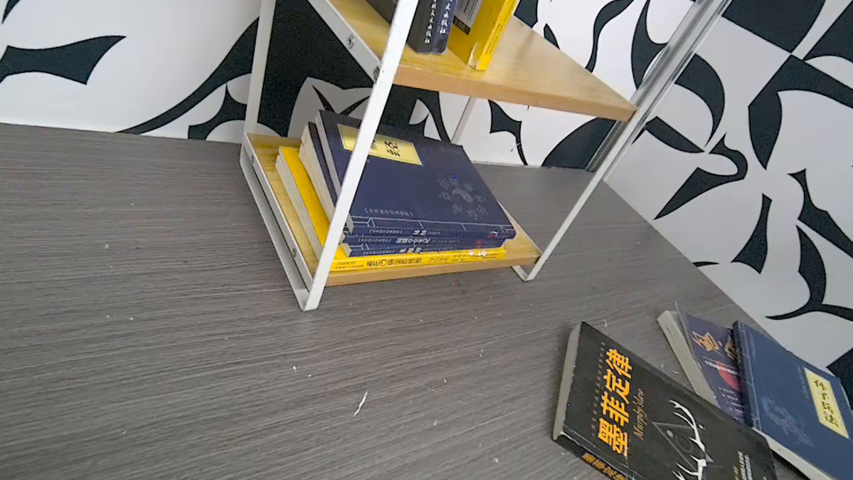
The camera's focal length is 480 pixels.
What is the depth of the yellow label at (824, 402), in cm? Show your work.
Real span ≈ 7.5 cm
Edge pixels: (814, 373), (835, 432)
Apparent span = √((835 − 814)² + (432 − 373)²) = 63 px
Distance = focal length × real span ÷ apparent span = 480 × 7.5 ÷ 63 = 57.1 cm
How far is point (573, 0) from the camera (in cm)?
69.8
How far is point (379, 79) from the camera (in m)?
0.280
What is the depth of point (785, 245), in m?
0.738
